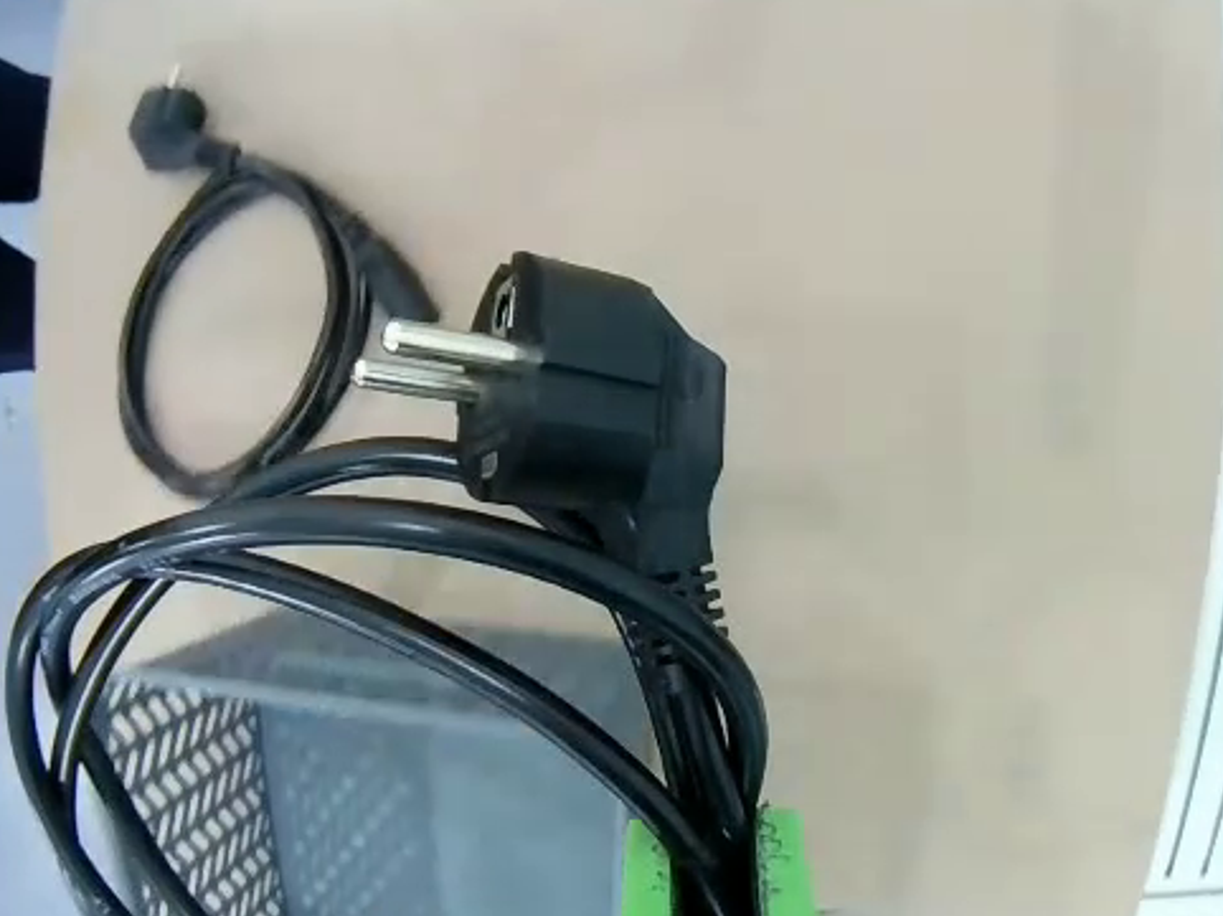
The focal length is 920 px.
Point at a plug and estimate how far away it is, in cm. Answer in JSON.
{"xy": [589, 399], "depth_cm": 11.1}
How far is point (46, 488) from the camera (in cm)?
40.6
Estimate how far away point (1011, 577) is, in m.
0.383
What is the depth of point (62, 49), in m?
0.343
